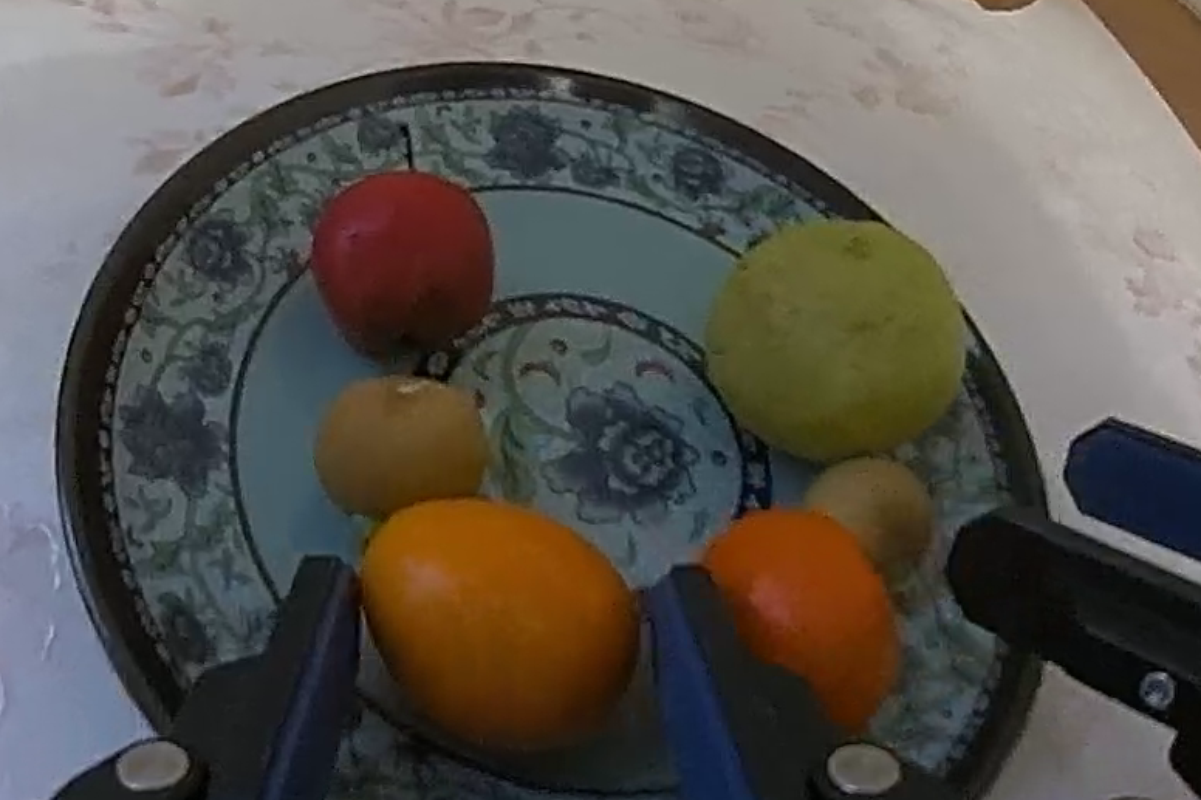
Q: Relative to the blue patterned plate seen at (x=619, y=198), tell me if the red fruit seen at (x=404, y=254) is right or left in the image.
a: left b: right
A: a
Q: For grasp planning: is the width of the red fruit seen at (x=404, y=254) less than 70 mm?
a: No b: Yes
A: b
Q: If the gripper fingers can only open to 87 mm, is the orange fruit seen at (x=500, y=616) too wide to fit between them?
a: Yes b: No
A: b
